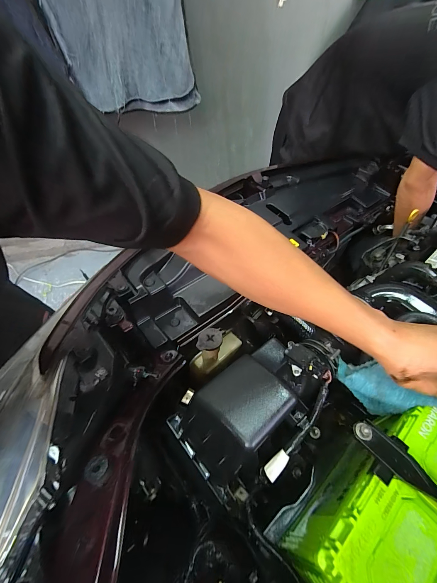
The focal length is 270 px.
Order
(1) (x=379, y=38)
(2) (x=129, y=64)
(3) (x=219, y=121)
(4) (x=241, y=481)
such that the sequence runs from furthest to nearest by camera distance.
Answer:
1. (3) (x=219, y=121)
2. (2) (x=129, y=64)
3. (1) (x=379, y=38)
4. (4) (x=241, y=481)

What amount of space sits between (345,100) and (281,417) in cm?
93.0

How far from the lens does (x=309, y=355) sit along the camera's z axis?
0.345 meters

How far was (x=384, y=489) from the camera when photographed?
0.244m

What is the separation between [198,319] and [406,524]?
38.3cm

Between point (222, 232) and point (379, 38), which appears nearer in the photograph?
point (222, 232)

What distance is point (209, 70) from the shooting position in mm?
1341

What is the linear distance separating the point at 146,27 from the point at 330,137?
2.193 feet

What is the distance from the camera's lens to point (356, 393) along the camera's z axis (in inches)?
14.04

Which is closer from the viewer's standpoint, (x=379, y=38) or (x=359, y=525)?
(x=359, y=525)

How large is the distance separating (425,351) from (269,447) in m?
0.222

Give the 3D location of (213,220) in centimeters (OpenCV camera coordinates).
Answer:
(-0.2, -6.9, 25.5)

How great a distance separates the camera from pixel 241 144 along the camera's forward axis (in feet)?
5.335

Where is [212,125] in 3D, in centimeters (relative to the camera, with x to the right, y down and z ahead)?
(-1.3, -97.6, 156.6)

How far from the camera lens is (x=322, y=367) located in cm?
32.7

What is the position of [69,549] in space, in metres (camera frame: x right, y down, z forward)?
(-0.129, 0.229, 0.254)

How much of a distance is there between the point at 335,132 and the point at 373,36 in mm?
228

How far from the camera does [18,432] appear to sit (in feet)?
1.052

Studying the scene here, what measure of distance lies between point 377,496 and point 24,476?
0.344 m

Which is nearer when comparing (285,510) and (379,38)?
(285,510)

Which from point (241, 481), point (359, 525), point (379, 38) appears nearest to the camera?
point (359, 525)

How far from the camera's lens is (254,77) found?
4.449ft

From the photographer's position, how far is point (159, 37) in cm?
87.3
